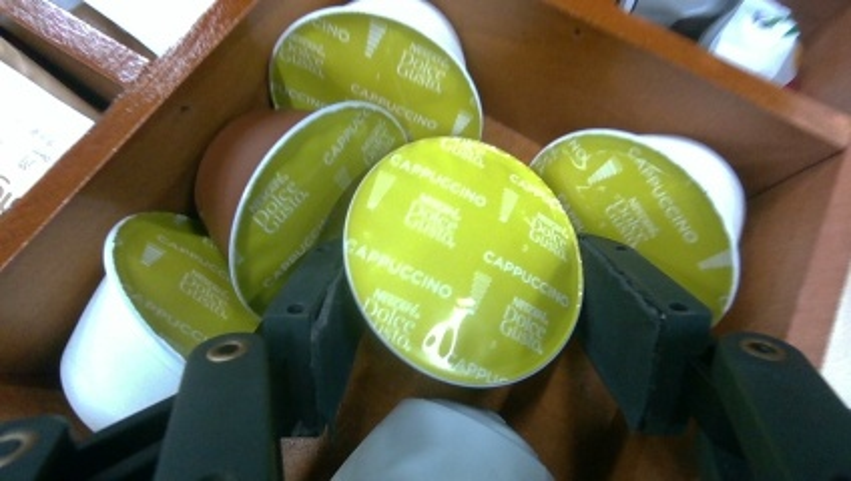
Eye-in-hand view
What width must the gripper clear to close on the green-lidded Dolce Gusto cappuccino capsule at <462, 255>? 4.8 cm
